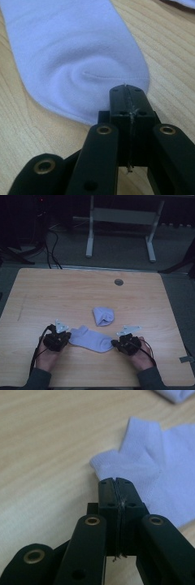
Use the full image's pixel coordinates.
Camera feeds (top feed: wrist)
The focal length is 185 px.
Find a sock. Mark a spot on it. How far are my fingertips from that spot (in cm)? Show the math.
Where the fingertips would meet: at (120, 107), depth ≈ 11.2 cm
Sock: at (71, 46), depth ≈ 11.3 cm
Forward = object depth − fingertip depth = 11.3 − 11.2 = 0.1 cm
Right of the fingertips ≈ -3.0 cm
Down from the fingertips ≈ -3.8 cm
Total distance = √(forward² + right² + down²) = √(0.1² + (-3.0)² + (-3.8)²) = 4.8 cm
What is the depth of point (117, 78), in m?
0.102
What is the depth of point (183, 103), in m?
0.112
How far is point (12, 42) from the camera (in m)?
0.139
